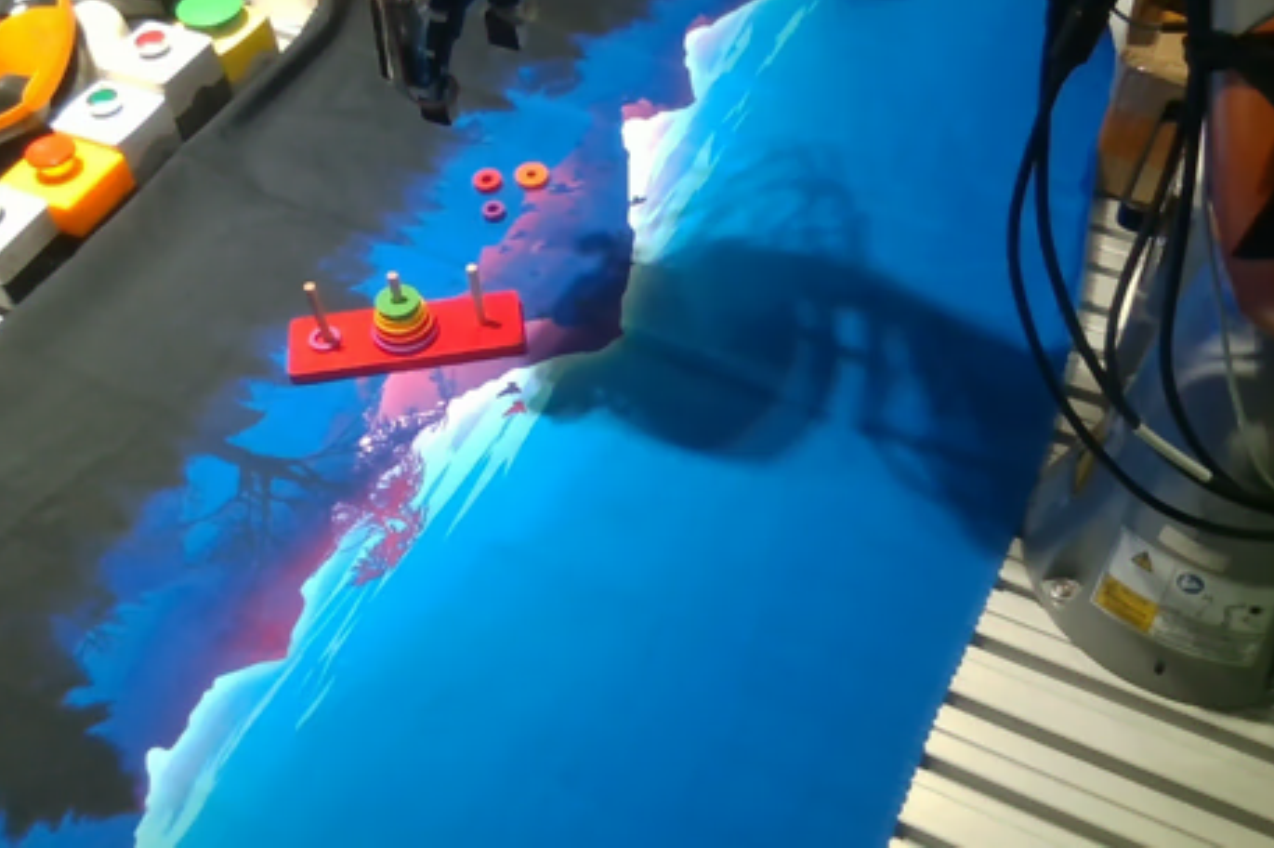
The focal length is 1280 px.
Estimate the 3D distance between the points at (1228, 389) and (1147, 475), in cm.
6.5
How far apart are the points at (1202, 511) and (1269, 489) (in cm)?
3.7
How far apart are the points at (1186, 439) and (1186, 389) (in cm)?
2.7
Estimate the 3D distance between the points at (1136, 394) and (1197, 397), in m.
0.04
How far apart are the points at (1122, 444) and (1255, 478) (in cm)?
7.4
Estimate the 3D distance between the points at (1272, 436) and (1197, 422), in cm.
3.6
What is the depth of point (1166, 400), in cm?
69.0
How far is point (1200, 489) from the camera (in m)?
0.68
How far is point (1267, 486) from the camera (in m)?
0.66
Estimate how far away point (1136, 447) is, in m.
0.71
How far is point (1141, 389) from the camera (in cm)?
70.4
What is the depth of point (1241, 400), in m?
0.67
